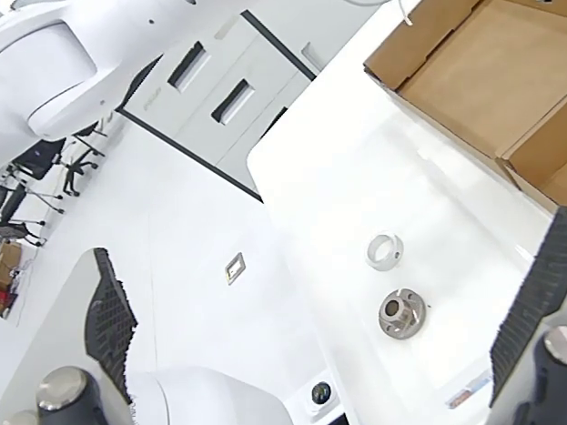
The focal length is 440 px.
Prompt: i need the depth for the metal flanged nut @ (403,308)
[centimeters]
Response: 46.1 cm

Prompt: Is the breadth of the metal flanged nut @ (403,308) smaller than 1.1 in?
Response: no

